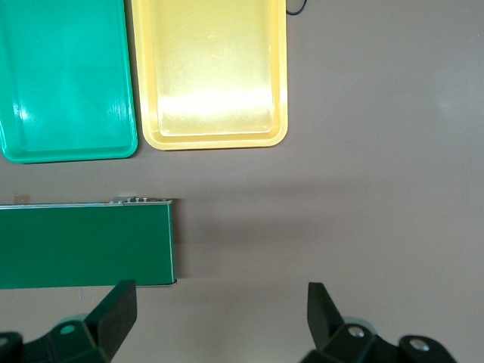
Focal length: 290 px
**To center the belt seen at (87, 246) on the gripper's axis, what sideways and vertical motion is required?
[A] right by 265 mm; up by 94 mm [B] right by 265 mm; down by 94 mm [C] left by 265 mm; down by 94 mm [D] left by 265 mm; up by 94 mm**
C

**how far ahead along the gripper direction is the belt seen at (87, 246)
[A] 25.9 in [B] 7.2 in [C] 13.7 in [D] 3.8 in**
C

